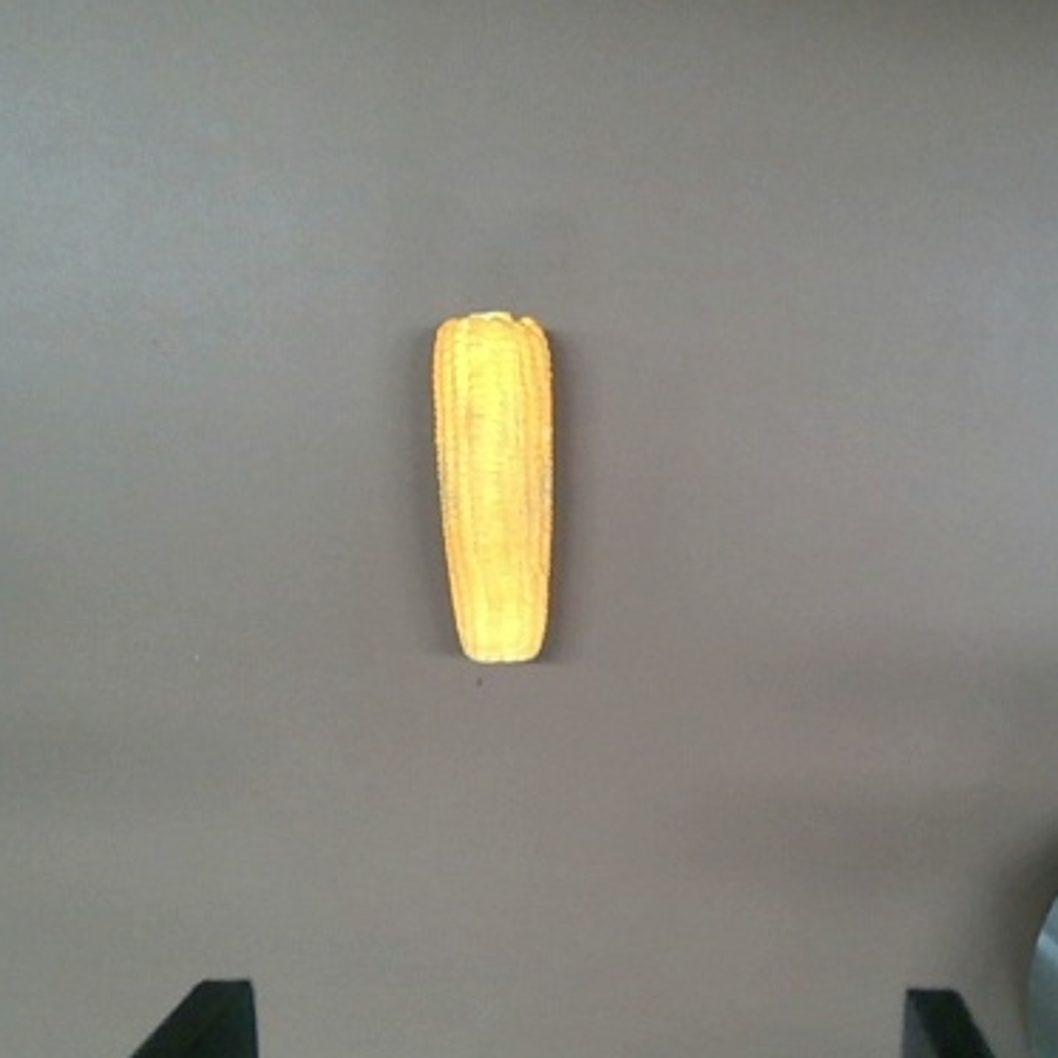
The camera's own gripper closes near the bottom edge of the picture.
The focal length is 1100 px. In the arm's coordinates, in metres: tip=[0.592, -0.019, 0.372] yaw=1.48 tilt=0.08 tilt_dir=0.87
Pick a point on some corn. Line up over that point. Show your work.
Corn: pixel (494, 375)
Spot straight below the gripper: (583, 616)
Offset right in the picture ≈ -0.034 m
Offset up in the picture ≈ 0.111 m
Picture right, in the arm's axes = (cos(yaw), sin(yaw)) = (cos(1.48), sin(1.48)) = (0.091, 0.996)
Picture up, in the arm's axes = (-sin(yaw), cos(yaw)) = (-0.996, 0.091)
Move = offset right × picture right + offset up × picture up = -0.034 × (0.091, 0.996) + 0.111 × (-0.996, 0.091) = (-0.114, -0.024) m
Goal = tip + move = (0.592, -0.019) + (-0.114, -0.024) = (0.478, -0.043) m
Length of the move = √((-0.114)² + (-0.024)²) = 0.116 m
Lined up before moving (within 0.02 m)? 0.116 ≥ 0.02, so no
